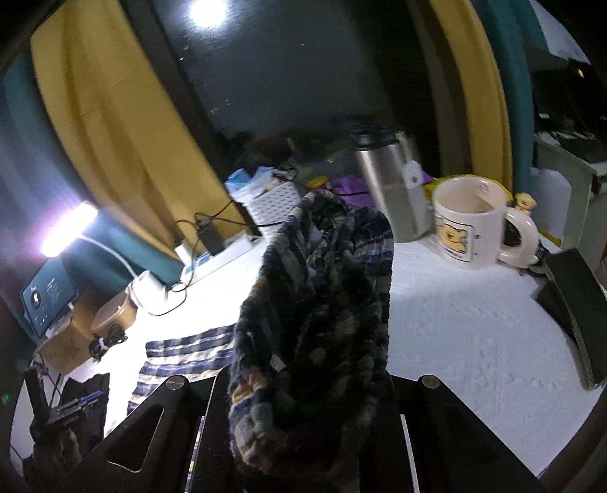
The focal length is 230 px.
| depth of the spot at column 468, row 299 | 8.2 in |
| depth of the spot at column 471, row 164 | 18.2 in |
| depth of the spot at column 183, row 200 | 18.2 in |
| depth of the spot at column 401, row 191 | 10.6 in |
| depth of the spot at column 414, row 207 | 10.5 in |
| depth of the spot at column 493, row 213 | 7.2 in |
